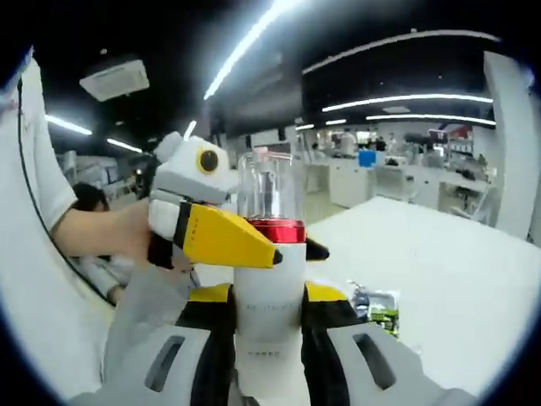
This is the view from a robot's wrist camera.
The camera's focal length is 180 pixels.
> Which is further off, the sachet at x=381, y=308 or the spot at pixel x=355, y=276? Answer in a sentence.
Seen from the camera, of the sachet at x=381, y=308 and the spot at pixel x=355, y=276 the further one is the spot at pixel x=355, y=276.
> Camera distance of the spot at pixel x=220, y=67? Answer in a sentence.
From the viewpoint of this photo, the spot at pixel x=220, y=67 is 227.6 cm away.
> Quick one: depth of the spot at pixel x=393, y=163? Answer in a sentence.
The z-distance from the camera to the spot at pixel x=393, y=163 is 207.7 cm.
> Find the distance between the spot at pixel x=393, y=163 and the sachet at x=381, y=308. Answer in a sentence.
Taking depth into account, the spot at pixel x=393, y=163 and the sachet at x=381, y=308 are 240.4 cm apart.
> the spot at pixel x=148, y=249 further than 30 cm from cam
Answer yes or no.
no
